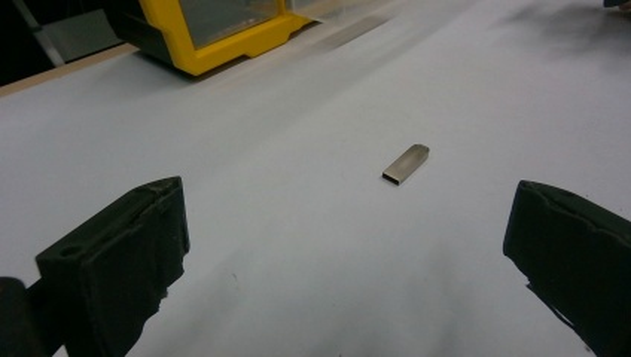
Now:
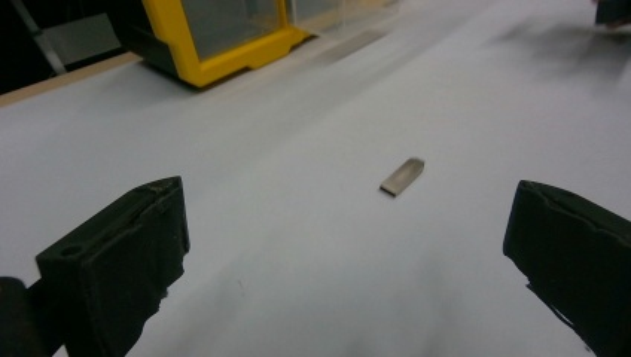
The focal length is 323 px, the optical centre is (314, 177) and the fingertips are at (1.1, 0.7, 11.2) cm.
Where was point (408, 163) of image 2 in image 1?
[411, 150]
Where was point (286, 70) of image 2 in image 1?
[285, 58]
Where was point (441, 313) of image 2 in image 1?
[449, 308]
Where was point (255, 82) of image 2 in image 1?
[253, 70]
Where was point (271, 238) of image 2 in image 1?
[269, 231]
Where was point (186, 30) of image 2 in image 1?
[180, 16]
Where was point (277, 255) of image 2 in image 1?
[275, 248]
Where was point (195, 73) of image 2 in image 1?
[190, 61]
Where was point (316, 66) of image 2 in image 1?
[316, 53]
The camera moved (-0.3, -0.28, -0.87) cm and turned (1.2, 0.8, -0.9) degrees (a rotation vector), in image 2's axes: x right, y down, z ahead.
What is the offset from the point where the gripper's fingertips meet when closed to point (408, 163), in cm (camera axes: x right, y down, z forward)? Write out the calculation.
In image 1: (411, 150)
Lens distortion: small
With the camera's turn undone = (411, 150) rotated by (-1.2, -0.8, 0.9) degrees = (406, 158)
Disparity in y = 158 - 163 = -5 px, too small to triangulate
Depth by eye ≈ 22.1 cm
Right of the camera = (x - centre x) · depth / focal length = (408 - 314) · 22.1 / 323 = 6.4 cm
Down from the camera = (y - centre y) · depth / focal length = (163 - 177) · 22.1 / 323 = -1.0 cm
Offset = (right, down, depth) - fingertips = (6.4, -1.0, 22.1) - (1.1, 0.7, 11.2) = (5.3, -1.7, 10.9) cm
If I closed now, would that point be between the fingertips? no
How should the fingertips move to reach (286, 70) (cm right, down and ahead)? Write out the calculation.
In image 1: (285, 58)
Lens distortion: small
With the camera's turn undone = (285, 58) rotated by (-1.2, -0.8, 0.9) degrees = (282, 65)
Disparity in y = 65 - 70 = -5 px, too small to triangulate
Depth by eye ≈ 34.3 cm
Right of the camera = (x - centre x) · depth / focal length = (286 - 314) · 34.3 / 323 = -3.0 cm
Down from the camera = (y - centre y) · depth / focal length = (70 - 177) · 34.3 / 323 = -11.4 cm
Offset = (right, down, depth) - fingertips = (-3.0, -11.4, 34.3) - (1.1, 0.7, 11.2) = (-4.1, -12.1, 23.1) cm
If I closed now, would that point be between the fingertips? no
